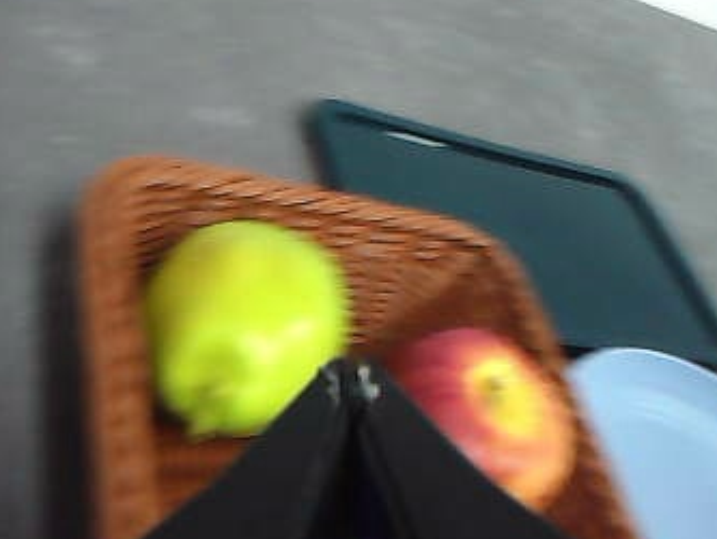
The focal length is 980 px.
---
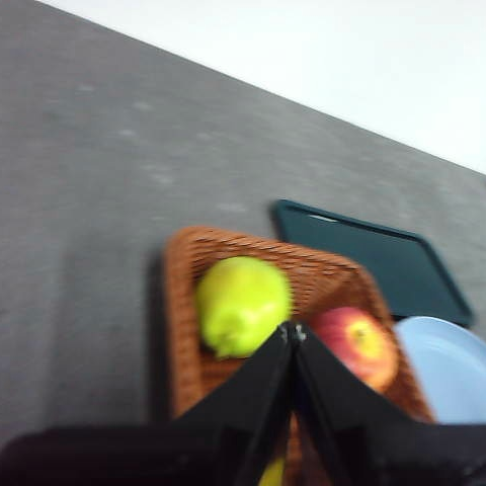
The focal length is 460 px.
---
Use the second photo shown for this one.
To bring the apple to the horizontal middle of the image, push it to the left.
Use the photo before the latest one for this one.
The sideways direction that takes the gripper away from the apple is left.
